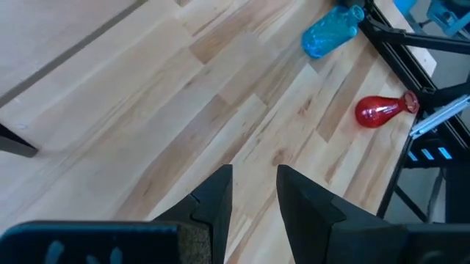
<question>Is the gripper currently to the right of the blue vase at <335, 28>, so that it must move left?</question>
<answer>nope</answer>
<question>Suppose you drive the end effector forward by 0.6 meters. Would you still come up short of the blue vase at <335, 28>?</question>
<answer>nope</answer>
